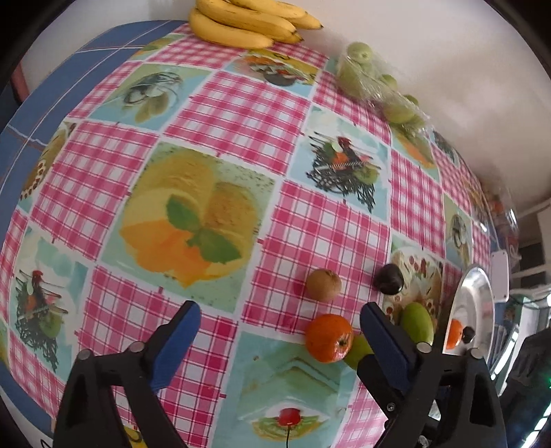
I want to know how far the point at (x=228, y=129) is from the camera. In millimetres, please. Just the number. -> 177
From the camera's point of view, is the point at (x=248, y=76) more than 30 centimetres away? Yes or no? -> No
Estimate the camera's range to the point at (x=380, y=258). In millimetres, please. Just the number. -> 194
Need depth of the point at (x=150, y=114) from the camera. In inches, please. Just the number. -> 6.2
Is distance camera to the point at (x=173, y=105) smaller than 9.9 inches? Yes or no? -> Yes
